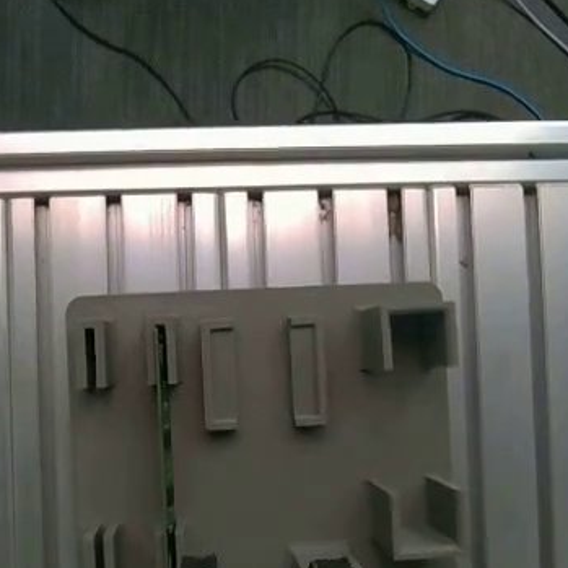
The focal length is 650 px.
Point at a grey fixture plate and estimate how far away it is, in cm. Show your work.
Position in the image: (311, 435)
Opposite edges: (77, 495), (448, 481)
Size in the image = sqrt((448 - 77)^2 + (495 - 481)^2) = 371 px
True size: about 19.8 cm
Depth = focal length * true size / size in the image = 650 * 19.8 / 371 = 34.7 cm
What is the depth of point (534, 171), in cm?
37.1
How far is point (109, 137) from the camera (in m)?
0.363
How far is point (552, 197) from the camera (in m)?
0.371
